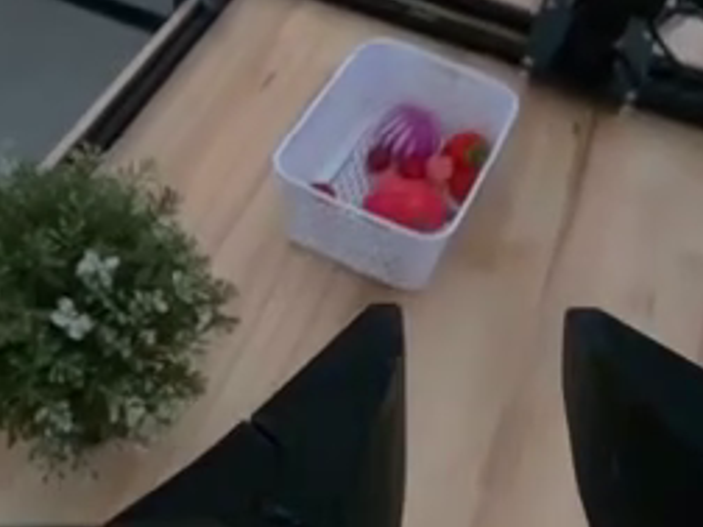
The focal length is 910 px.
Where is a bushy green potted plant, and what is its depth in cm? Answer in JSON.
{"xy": [57, 299], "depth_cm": 46.1}
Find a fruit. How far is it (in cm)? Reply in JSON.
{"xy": [405, 202], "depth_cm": 73.5}
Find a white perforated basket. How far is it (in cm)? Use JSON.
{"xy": [391, 76], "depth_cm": 80.9}
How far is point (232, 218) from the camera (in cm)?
75.0
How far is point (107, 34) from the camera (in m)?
2.080
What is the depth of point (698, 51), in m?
0.987
